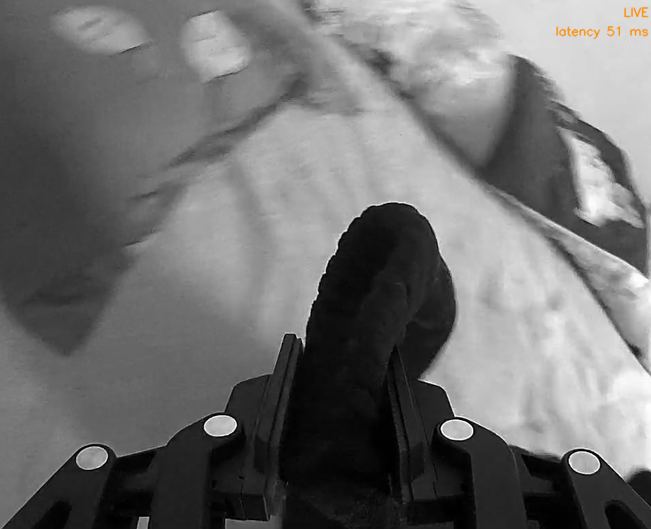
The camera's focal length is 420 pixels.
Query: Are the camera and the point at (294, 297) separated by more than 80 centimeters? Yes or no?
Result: no
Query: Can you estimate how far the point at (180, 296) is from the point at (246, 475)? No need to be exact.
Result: Approximately 30 centimeters.
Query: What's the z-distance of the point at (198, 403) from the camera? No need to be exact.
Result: Looks like 30 centimeters.
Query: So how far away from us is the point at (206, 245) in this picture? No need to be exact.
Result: It's roughly 39 centimeters from the lens.
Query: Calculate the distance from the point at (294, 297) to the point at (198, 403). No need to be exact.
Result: Straight line: 14 centimeters.
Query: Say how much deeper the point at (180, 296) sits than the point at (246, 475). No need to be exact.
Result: Looks like 28 centimeters.
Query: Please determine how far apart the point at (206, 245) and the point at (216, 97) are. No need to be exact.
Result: Around 17 centimeters, point to point.
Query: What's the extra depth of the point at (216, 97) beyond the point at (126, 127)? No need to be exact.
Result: 9 centimeters more distance.
